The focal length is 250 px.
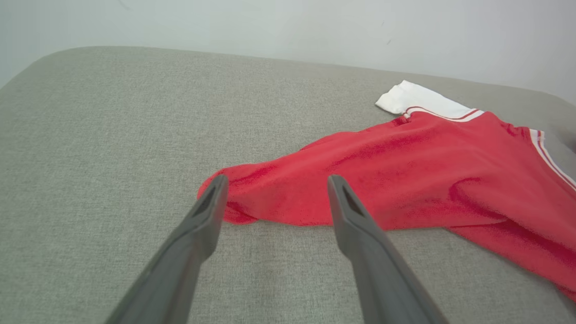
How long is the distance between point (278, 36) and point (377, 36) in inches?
8.68

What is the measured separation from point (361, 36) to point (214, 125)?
452mm

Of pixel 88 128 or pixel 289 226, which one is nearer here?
pixel 289 226

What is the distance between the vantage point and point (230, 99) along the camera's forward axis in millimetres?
298

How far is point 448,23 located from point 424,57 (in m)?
0.084

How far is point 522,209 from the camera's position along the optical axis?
216 millimetres

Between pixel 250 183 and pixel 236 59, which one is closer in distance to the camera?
pixel 250 183

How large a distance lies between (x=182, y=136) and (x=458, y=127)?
31.2 cm

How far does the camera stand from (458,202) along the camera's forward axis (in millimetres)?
226

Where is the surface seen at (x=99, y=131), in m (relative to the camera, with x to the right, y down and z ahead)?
(-0.187, -0.030, 0.237)

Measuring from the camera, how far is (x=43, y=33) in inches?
18.45

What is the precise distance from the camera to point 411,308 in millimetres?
59

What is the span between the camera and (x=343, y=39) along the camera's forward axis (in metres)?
0.559

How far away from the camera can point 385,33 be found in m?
0.560

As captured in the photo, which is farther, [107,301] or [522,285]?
[522,285]

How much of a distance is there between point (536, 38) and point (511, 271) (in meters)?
0.683

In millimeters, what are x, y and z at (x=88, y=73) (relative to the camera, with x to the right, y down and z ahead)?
(-261, -116, 307)

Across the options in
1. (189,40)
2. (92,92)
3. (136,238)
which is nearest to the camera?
(136,238)

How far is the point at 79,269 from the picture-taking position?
16.2 cm

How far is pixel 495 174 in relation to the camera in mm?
231

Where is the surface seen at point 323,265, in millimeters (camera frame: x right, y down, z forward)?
(26, 79, 194)

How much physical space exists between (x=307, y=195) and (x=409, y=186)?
0.294 feet

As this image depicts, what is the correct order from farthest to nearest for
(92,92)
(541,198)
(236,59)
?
(236,59) → (92,92) → (541,198)
